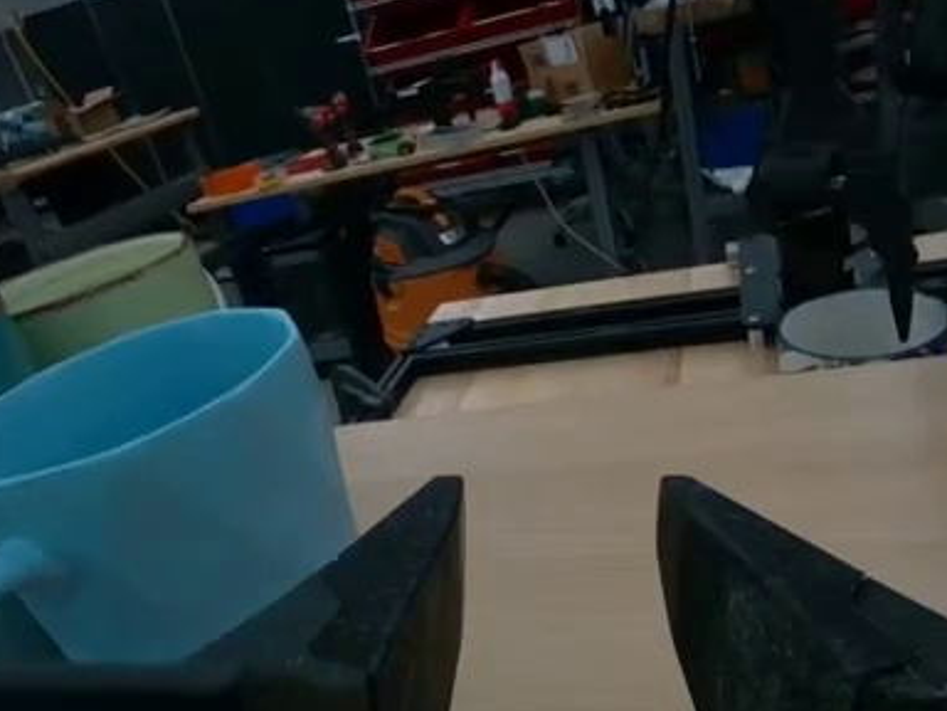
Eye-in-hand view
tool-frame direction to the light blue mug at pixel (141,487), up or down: down
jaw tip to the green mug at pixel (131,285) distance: 8.6 inches
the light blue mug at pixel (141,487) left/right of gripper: left
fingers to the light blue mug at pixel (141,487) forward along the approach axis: 1.9 inches
